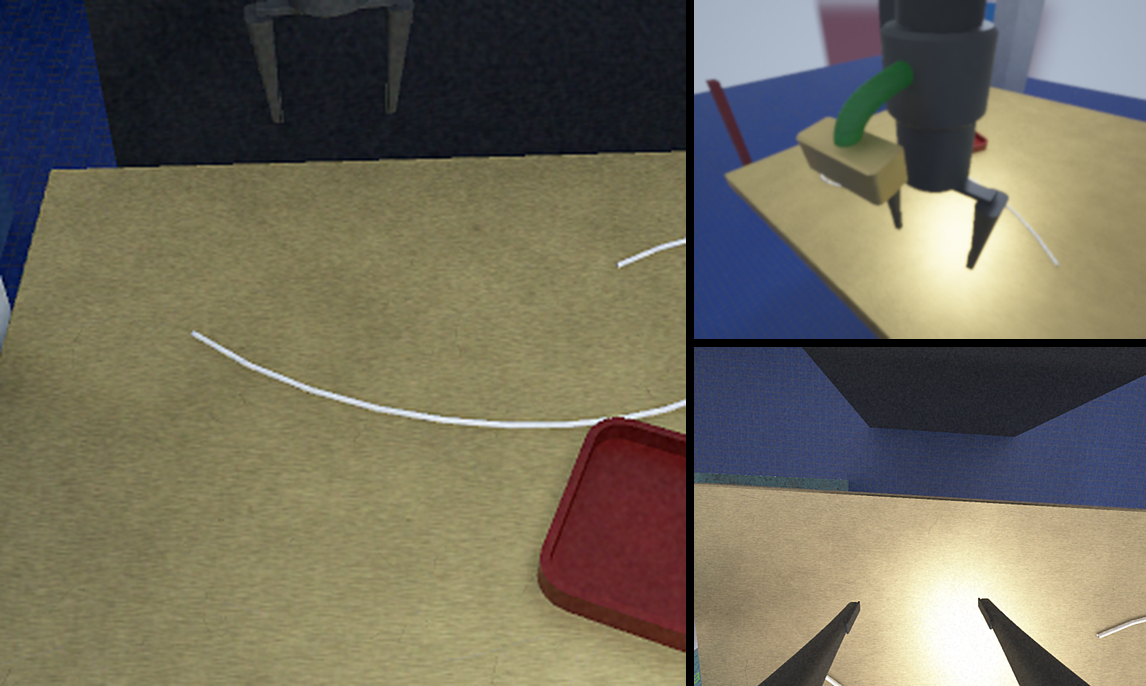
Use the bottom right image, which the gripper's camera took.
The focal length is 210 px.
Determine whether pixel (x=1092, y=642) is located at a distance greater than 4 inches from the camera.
Yes

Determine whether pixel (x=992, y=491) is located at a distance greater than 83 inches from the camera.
No

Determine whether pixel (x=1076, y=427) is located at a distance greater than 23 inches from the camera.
Yes

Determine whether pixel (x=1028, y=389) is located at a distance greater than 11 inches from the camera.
Yes

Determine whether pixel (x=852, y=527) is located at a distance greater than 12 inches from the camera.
No

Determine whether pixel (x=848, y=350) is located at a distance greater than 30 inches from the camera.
No

